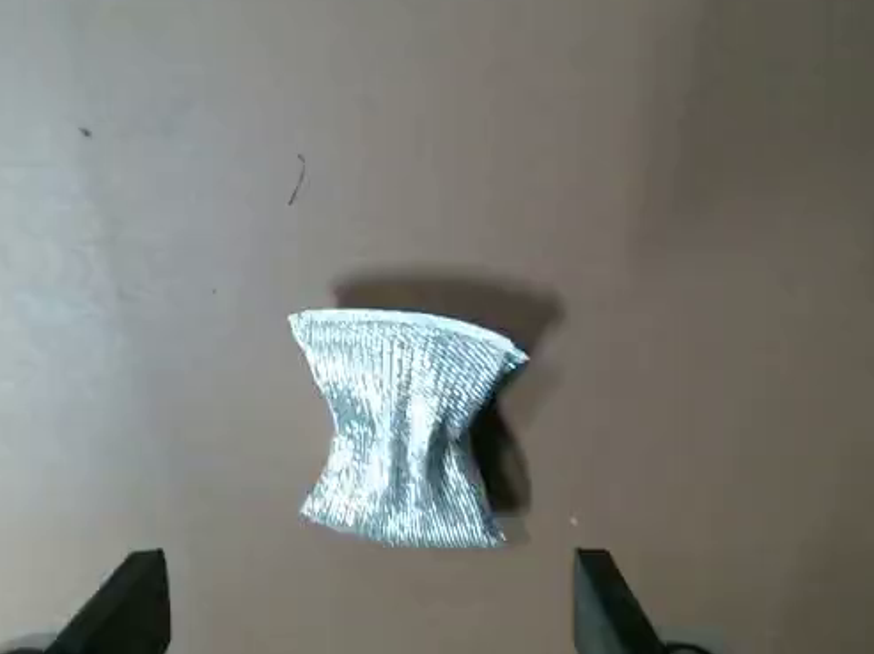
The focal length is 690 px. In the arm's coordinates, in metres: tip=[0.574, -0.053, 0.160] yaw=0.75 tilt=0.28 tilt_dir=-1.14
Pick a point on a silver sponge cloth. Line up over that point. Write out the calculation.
Silver sponge cloth: pixel (405, 380)
Where the gripper would land: (424, 321)
Offset right in the image ≈ -0.008 m
Offset up in the image ≈ -0.027 m
Image right, in the arm's axes = (cos(yaw), sin(yaw)) = (cos(0.75), sin(0.75)) = (0.732, 0.682)
Image up, in the arm's axes = (-sin(yaw), cos(yaw)) = (-0.682, 0.732)
Move = offset right × image right + offset up × image up = -0.008 × (0.732, 0.682) + (-0.027) × (-0.682, 0.732) = (0.013, -0.025) m
Target = tip + move = (0.574, -0.053) + (0.013, -0.025) = (0.587, -0.078) m
Distance to move = √(0.013² + (-0.025)²) = 0.028 m
Lined up before moving (within 0.02 m)? 0.028 ≥ 0.02, so no
